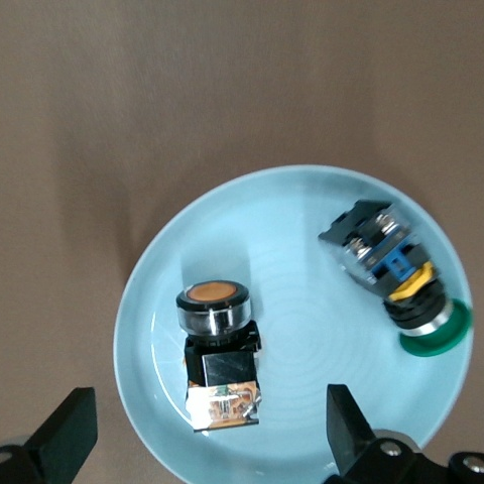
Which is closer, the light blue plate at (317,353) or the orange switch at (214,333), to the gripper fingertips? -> Comparing distances from the fingertips to the light blue plate at (317,353) and to the orange switch at (214,333), the shorter one belongs to the orange switch.
